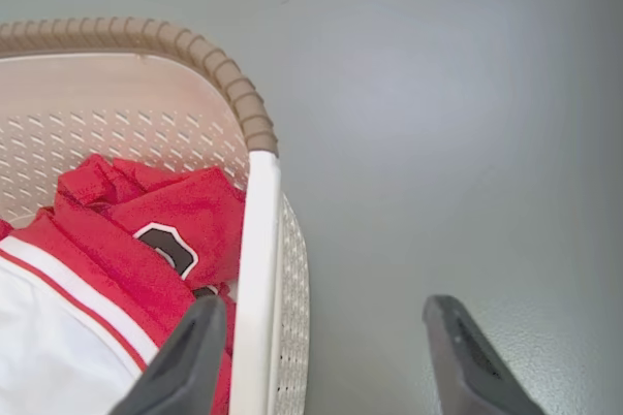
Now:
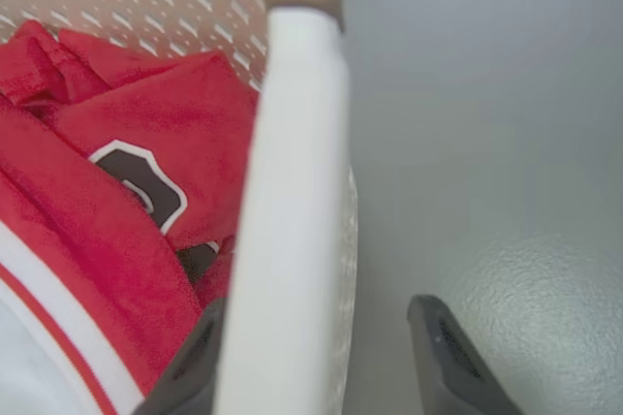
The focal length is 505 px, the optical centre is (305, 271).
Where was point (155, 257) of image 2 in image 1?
[179, 293]
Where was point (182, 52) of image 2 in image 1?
[191, 168]
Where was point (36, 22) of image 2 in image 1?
[98, 154]
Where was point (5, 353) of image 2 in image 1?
[82, 362]
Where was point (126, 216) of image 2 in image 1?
[159, 269]
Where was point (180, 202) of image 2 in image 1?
[193, 259]
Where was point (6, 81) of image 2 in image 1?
[78, 190]
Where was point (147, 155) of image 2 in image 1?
[172, 230]
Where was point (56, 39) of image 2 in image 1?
[110, 164]
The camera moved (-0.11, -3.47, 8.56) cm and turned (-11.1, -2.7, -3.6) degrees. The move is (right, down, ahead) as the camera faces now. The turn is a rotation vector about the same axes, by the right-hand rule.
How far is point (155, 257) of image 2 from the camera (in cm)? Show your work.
Match in image 1: (179, 293)
Lens distortion: small
With the camera's turn undone = (179, 293) rotated by (11.1, 2.7, 3.6) degrees = (205, 188)
Disparity in y = 188 - 257 = -69 px
Pixels from centre = 188 - 271 = -83 px
Depth = (focal length * move down - pixels from centre * move ahead) / disparity = (505 * (-3.47) - (-83) * 8.56) / (-69) = (-1752.35 - (-710.48)) / (-69) = -1041.87 / (-69) = 15.1 cm
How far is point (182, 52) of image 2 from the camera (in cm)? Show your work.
Match in image 1: (191, 168)
Lens distortion: small
With the camera's turn undone = (191, 168) rotated by (11.1, 2.7, 3.6) degrees = (220, 55)
Disparity in x = 220 - 182 = 38 px
Pixels from centre = 220 - 305 = -85 px
Depth = (focal length * move right - pixels from centre * move ahead) / disparity = (505 * (-0.11) - (-85) * 8.56) / 38 = (-55.55 - (-727.6)) / 38 = 672.05 / 38 = 17.7 cm
